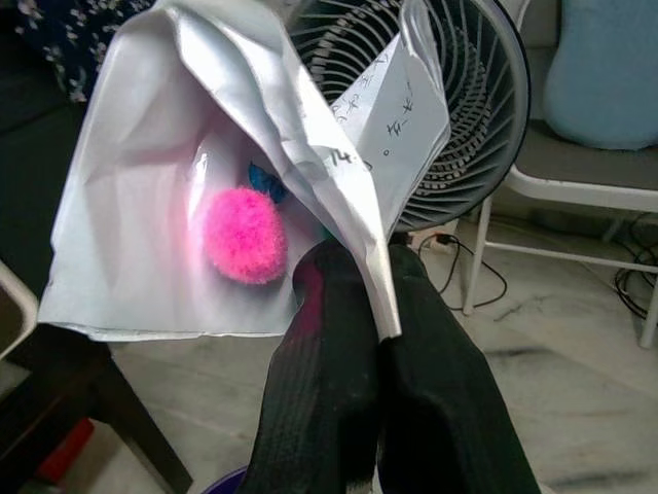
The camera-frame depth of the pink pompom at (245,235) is 3.9 in.
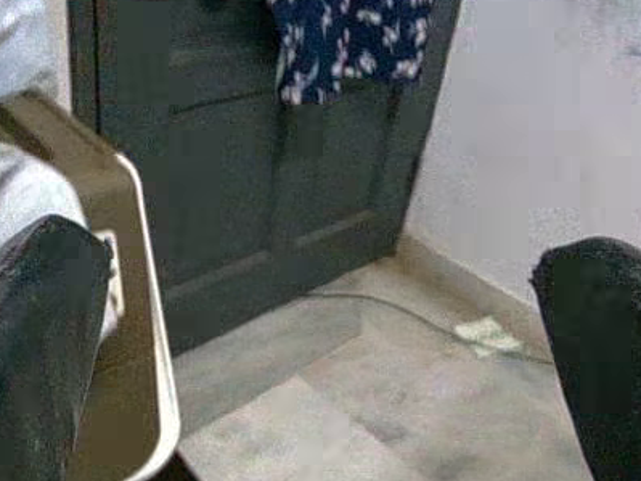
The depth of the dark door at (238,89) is 38.0 in.
